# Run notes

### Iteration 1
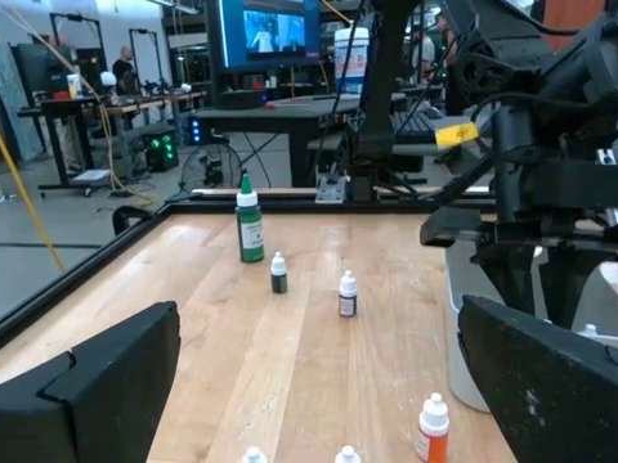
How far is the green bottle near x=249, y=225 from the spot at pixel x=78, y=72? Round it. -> It's about 388 centimeters.
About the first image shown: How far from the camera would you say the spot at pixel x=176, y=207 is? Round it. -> Depth: 80 centimeters.
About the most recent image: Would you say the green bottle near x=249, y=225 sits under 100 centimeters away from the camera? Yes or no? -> Yes.

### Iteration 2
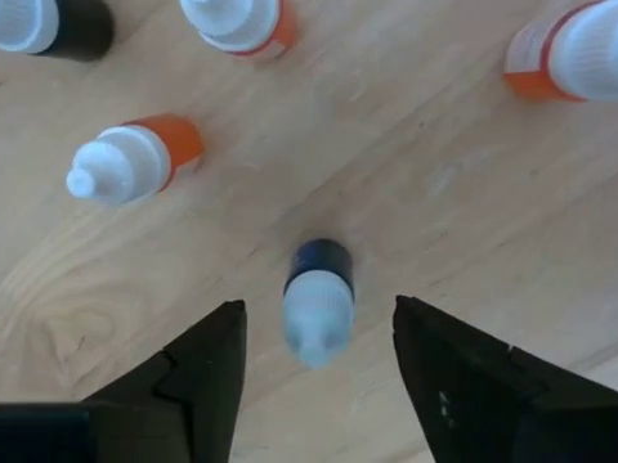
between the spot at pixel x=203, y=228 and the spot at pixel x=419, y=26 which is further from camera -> The spot at pixel x=203, y=228 is the more distant one.

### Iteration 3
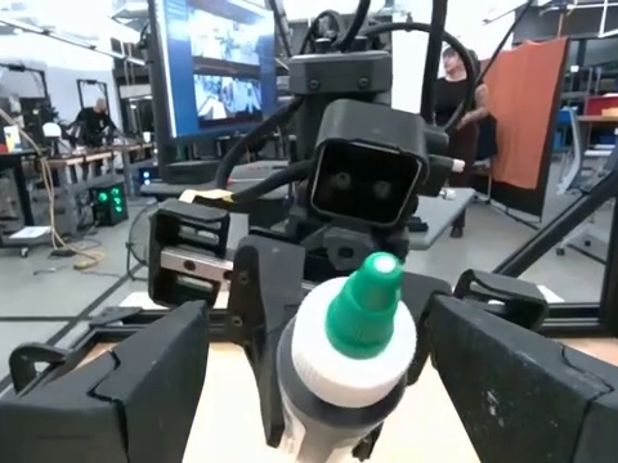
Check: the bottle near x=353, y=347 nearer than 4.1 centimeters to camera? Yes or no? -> No.
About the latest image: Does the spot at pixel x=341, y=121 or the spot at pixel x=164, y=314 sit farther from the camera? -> The spot at pixel x=164, y=314, by depth.
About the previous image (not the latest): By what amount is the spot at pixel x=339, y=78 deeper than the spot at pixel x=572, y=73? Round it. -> Just about 3 centimeters.
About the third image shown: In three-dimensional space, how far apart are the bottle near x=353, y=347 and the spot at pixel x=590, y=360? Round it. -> The distance is about 5 centimeters.
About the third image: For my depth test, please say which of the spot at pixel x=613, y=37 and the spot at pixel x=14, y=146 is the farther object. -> That would be the spot at pixel x=613, y=37.
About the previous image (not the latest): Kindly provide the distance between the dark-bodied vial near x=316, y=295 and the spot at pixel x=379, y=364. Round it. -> Straight line: 6 centimeters.
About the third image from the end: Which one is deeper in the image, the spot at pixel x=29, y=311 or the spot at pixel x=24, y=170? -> The spot at pixel x=24, y=170 is the farther one.
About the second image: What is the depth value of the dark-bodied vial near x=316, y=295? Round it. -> Looks like 10 centimeters.
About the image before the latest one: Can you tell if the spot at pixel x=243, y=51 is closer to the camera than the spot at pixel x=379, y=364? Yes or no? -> Yes.
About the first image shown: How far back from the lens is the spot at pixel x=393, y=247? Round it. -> Estimated at 61 centimeters.
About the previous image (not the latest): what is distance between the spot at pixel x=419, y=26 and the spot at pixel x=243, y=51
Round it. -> Straight line: 5 centimeters.
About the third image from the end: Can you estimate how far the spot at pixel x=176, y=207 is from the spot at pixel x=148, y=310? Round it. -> Estimated: 74 centimeters.
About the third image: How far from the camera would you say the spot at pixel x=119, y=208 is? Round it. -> It's 476 centimeters away.
